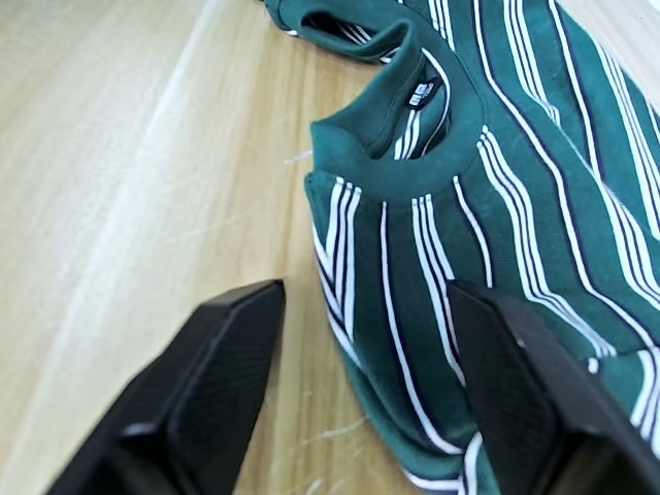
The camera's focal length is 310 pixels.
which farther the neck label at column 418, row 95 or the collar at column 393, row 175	The neck label
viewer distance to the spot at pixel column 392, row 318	10.4 cm
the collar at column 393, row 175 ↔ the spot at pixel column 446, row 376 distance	8.4 cm
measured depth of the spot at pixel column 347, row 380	9.8 cm
